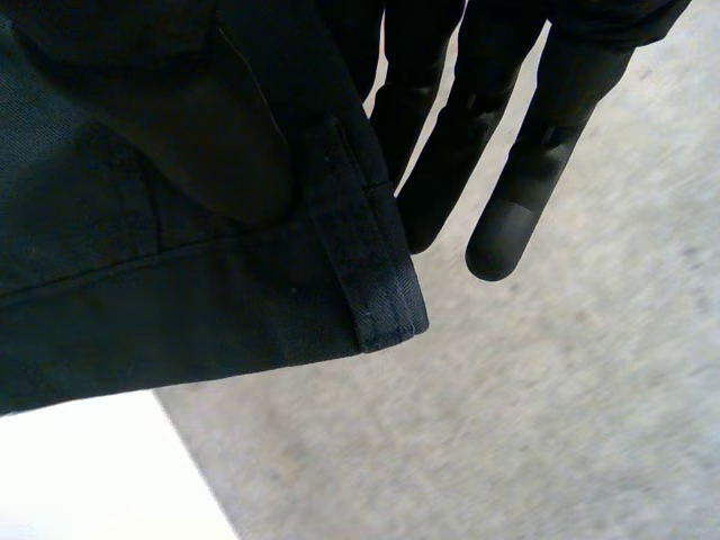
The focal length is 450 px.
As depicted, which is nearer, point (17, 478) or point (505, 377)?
point (17, 478)

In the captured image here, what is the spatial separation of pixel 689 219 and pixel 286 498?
0.766 meters

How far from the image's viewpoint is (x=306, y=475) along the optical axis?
0.712 metres

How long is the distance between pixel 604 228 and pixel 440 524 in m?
0.524

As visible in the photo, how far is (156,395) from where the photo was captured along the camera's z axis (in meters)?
0.752

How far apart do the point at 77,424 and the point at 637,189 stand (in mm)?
868

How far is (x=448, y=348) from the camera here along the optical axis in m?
0.699

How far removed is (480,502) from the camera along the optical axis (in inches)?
26.60

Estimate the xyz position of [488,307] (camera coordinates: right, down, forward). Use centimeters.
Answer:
(20.8, 6.5, 69.6)

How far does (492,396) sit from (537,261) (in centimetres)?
22.2

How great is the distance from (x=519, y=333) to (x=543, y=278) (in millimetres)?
94

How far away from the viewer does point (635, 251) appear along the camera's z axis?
67.5 centimetres

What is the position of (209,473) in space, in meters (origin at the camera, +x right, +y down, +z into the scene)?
(-0.244, 0.344, 0.733)

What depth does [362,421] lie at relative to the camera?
27.85 inches

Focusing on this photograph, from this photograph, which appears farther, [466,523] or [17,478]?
[466,523]

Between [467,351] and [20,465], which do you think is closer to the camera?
[20,465]

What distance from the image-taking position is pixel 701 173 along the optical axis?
0.671 meters

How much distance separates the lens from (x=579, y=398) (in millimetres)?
669

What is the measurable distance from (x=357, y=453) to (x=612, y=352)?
424 mm

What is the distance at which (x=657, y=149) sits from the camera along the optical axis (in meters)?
0.681

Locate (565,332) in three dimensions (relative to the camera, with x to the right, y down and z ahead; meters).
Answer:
(0.322, 0.102, 0.679)
